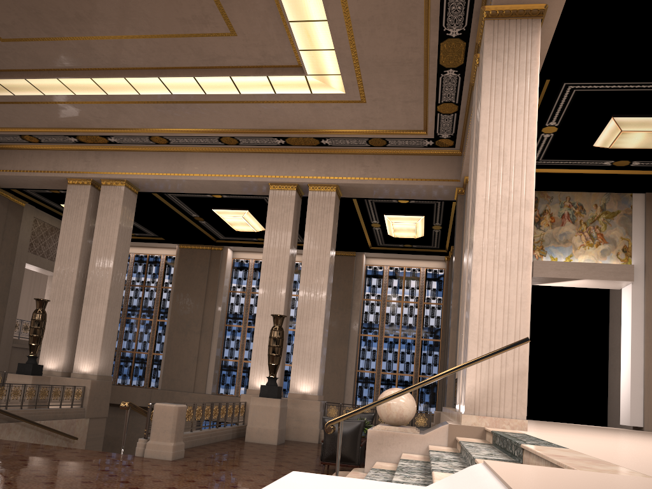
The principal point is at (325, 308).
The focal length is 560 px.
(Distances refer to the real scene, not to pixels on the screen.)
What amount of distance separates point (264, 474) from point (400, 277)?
1412cm

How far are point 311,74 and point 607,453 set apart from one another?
9.31 meters

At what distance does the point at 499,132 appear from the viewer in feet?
23.2

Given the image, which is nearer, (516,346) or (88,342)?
(516,346)

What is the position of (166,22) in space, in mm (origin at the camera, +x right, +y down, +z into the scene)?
(-2844, -5106, 10004)

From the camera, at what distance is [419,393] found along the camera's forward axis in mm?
20195

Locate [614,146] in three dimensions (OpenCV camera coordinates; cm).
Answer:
(550, -310, 1069)

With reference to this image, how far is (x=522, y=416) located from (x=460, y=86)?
23.0 feet

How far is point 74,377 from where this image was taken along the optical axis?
14.5 meters

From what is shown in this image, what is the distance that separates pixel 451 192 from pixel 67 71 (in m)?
9.11

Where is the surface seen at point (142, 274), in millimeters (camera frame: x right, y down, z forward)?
(-7456, -1412, 22769)

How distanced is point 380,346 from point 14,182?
12.9 meters

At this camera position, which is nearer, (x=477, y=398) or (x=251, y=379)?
(x=477, y=398)

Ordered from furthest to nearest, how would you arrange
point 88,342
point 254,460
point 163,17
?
point 88,342
point 163,17
point 254,460

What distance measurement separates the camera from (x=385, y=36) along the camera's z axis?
31.6ft

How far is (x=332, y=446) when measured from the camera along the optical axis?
27.2 feet

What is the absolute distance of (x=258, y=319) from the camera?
1395 cm

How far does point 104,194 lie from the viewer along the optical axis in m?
15.2

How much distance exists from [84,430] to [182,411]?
22.2 ft

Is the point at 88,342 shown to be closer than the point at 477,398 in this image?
No

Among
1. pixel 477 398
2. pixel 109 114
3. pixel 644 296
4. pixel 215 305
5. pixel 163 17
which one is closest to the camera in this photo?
pixel 477 398

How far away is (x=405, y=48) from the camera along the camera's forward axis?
32.5 feet

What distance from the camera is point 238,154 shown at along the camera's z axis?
1456 centimetres
